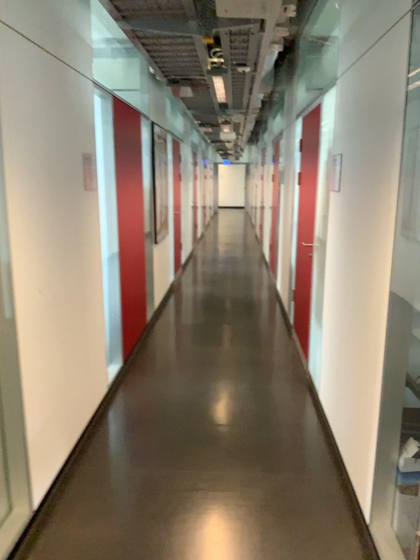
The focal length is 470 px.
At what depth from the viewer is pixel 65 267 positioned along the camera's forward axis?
8.19ft

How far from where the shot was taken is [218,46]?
2.48 m

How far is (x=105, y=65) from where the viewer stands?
316 centimetres

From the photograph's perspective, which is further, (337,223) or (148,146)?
(148,146)

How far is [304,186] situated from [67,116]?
1892 millimetres

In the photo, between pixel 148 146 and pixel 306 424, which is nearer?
pixel 306 424

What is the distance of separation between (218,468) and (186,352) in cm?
173

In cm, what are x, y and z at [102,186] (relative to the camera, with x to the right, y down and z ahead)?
(-77, -63, 337)

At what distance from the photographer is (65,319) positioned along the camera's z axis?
99.7 inches

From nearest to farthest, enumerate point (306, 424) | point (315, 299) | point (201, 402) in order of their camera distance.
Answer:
1. point (306, 424)
2. point (201, 402)
3. point (315, 299)

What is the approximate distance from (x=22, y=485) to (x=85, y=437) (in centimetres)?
80

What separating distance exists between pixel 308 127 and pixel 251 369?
1.98m

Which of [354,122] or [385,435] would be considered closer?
[385,435]

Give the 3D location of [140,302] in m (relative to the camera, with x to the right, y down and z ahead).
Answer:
(-0.65, 0.26, 4.42)

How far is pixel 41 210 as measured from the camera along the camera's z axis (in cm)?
216

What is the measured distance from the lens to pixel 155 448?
276 cm

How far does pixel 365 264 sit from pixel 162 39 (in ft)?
5.22

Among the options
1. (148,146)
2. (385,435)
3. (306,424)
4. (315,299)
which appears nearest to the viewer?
(385,435)

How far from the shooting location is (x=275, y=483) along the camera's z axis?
2.46 metres

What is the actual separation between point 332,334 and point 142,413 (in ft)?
4.51

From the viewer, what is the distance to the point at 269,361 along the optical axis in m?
4.10

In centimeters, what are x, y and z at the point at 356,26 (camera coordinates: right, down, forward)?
(72, -121, 229)

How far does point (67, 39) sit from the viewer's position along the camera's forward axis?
245 centimetres
